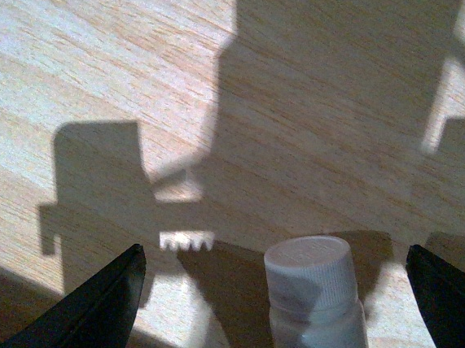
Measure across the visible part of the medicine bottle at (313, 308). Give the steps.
Real size ≈ 2.9 cm
Opposite edges: (270, 314), (360, 303)
Apparent size = sqrt((360 - 270)^2 + (314 - 303)^2) = 91 px
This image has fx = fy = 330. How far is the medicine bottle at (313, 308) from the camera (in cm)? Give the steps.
Distance = focal length * real size / apparent size = 330 * 2.9 / 91 = 10.5 cm
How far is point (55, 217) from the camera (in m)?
0.12
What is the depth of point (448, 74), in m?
0.11
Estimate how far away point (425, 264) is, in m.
0.09
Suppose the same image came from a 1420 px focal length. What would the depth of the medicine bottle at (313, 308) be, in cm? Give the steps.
Distance = focal length * real size / apparent size = 1420 * 2.9 / 91 = 45.3 cm
